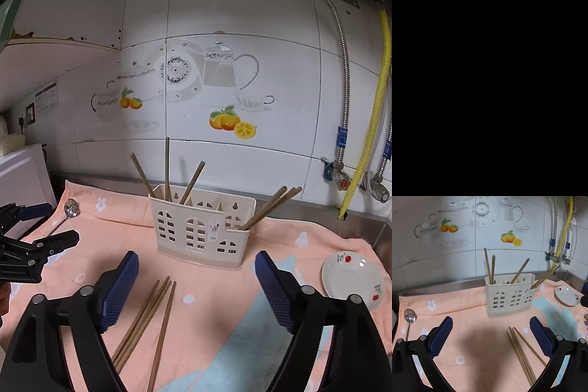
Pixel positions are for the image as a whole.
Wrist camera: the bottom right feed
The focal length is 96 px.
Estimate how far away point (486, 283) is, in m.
0.293
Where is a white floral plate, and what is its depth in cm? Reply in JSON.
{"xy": [567, 295], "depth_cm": 45.1}
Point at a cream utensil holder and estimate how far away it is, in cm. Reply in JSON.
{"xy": [509, 296], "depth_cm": 31.2}
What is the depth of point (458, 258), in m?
0.329
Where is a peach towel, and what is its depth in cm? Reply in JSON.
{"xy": [467, 308], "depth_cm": 38.2}
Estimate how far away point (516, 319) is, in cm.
34.7
